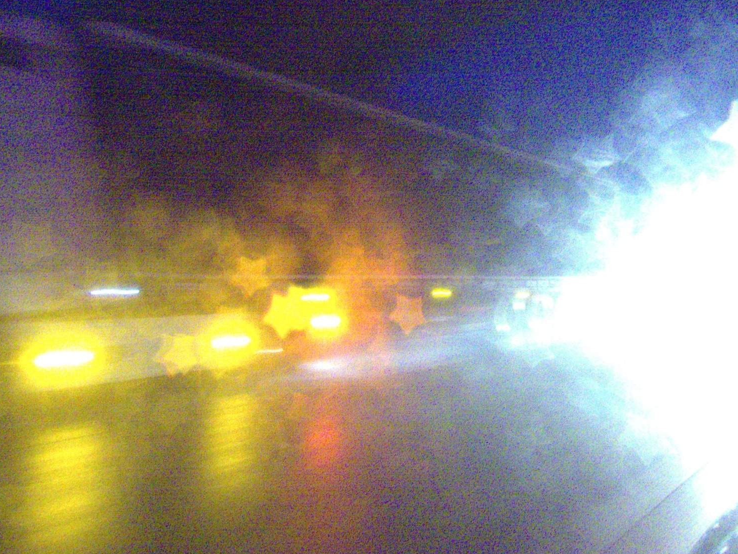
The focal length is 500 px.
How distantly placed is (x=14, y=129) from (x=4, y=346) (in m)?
2.04

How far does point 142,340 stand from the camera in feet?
17.9

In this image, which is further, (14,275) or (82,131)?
(82,131)

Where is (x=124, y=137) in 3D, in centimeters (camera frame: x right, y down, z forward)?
(-270, -148, 532)

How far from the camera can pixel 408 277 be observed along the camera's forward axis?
8.43 meters

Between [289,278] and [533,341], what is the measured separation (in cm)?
585

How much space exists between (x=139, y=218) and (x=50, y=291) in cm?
116

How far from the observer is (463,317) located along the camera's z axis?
378 inches

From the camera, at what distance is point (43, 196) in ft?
15.7

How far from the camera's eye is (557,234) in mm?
11761

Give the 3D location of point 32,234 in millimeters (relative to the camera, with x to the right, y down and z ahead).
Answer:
(-3334, -400, 4725)

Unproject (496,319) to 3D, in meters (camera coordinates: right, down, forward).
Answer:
(2.49, 0.80, 9.86)

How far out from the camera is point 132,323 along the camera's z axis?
5408 millimetres

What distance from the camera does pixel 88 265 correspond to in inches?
199

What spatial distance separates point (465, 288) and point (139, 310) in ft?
20.2

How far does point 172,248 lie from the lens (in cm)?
564

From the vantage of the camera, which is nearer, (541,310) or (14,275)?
(14,275)

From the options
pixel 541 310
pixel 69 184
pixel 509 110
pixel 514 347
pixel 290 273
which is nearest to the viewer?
pixel 509 110

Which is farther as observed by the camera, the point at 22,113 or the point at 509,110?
the point at 22,113

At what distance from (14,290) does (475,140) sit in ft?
16.7

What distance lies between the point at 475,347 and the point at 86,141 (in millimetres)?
7084

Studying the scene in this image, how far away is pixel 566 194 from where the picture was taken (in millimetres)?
12399

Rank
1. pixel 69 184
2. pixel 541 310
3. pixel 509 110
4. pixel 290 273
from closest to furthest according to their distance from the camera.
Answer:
pixel 509 110, pixel 69 184, pixel 290 273, pixel 541 310
